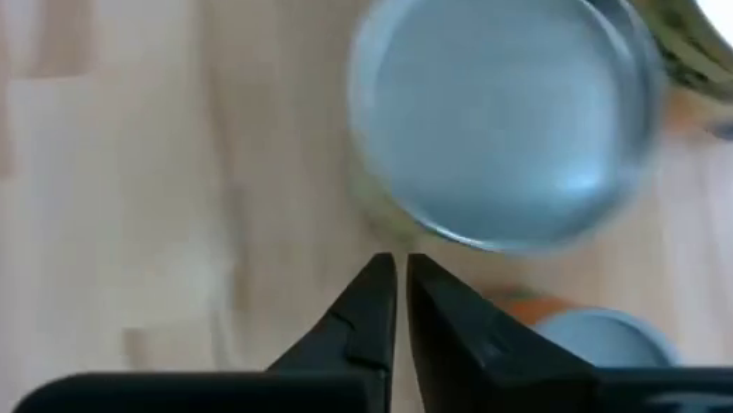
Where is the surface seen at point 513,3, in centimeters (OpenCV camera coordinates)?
(3.3, -4.5, 10.1)

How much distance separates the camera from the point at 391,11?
0.100 meters

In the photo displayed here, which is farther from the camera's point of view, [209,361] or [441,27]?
[209,361]

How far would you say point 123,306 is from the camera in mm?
221

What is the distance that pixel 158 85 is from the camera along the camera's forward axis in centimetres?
22.8

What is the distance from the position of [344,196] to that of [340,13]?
9.7 centimetres

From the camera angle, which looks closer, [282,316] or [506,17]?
[506,17]

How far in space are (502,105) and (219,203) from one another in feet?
0.539

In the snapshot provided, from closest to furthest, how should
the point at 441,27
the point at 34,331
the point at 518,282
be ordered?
1. the point at 441,27
2. the point at 518,282
3. the point at 34,331

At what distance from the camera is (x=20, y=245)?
218mm

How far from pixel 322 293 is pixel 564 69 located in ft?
0.530

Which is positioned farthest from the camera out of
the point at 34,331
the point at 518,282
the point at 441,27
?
the point at 34,331

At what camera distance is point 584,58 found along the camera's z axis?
4.03 inches

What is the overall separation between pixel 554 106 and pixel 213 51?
185 millimetres

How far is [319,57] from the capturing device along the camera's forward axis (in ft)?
0.773

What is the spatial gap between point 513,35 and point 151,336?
0.208 metres

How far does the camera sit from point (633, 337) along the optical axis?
0.137 m

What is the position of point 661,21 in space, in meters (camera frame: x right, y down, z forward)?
(0.073, -0.046, 0.111)

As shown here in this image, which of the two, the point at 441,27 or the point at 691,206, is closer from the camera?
the point at 441,27

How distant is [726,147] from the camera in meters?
0.206

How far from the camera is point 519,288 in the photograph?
196 mm

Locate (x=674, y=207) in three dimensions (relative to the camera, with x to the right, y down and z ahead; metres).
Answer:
(0.139, 0.001, 0.202)

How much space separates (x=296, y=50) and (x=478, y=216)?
0.554 ft
